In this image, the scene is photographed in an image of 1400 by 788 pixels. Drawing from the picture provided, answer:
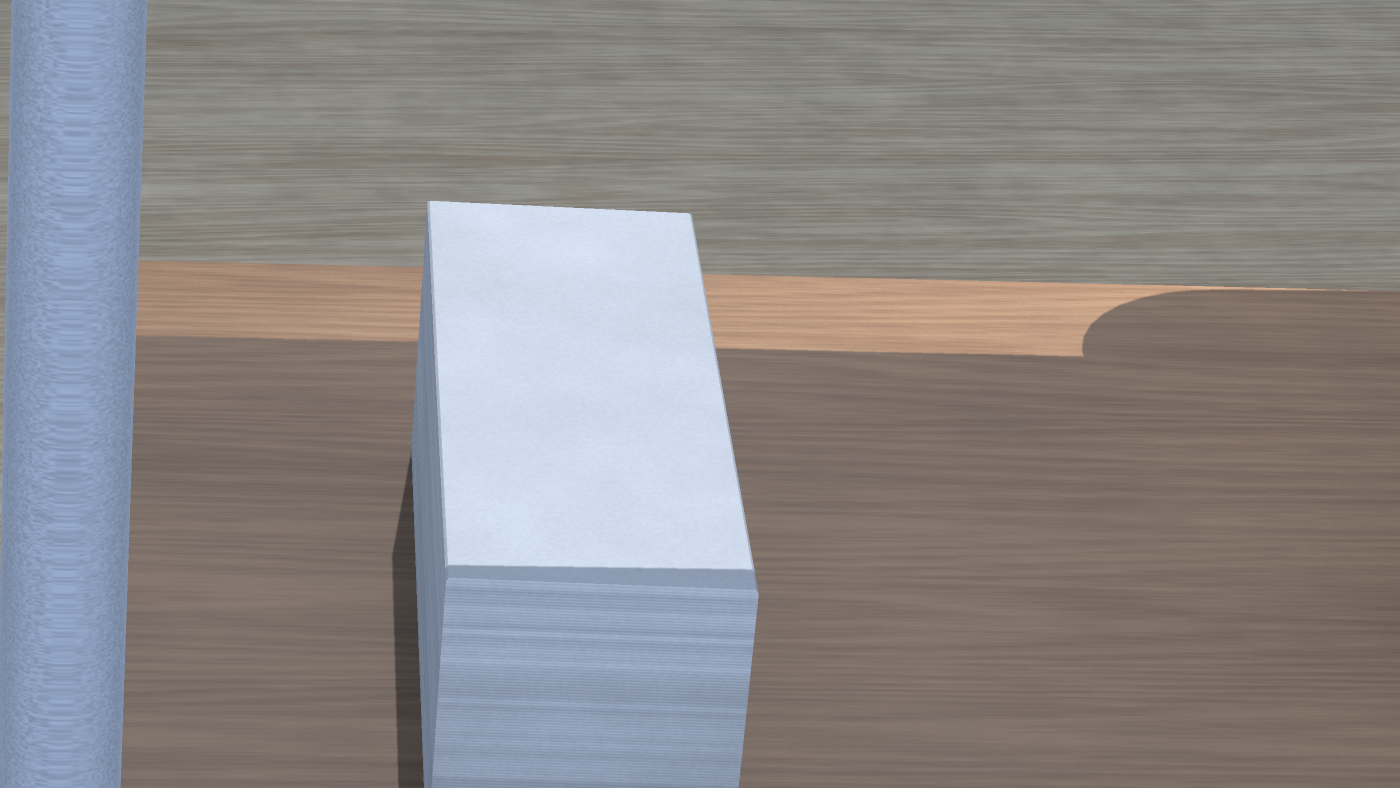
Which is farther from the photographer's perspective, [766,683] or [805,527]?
[805,527]

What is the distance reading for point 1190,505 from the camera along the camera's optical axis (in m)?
0.810

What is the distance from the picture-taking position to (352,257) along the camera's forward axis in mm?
3802

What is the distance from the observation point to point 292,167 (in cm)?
396.0

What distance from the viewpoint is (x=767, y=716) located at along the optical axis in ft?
2.392

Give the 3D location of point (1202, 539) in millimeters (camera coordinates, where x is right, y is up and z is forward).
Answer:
(89, -26, 798)

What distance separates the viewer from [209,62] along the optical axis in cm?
416.0

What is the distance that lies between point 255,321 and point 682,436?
0.525 feet

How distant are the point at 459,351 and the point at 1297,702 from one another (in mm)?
150

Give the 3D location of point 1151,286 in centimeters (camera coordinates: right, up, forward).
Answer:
(8.9, 2.1, 89.4)

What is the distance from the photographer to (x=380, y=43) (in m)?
4.238

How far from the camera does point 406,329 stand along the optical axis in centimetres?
84.7

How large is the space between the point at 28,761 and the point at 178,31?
12.200 ft

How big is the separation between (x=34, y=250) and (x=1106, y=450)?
0.346 m

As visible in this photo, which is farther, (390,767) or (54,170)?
(390,767)

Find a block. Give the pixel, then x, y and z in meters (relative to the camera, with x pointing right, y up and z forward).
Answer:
(575, 506), at (-0.019, -0.017, 0.683)

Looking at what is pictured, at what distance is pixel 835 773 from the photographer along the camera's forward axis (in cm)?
71.5

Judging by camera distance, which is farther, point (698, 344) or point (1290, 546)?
point (1290, 546)
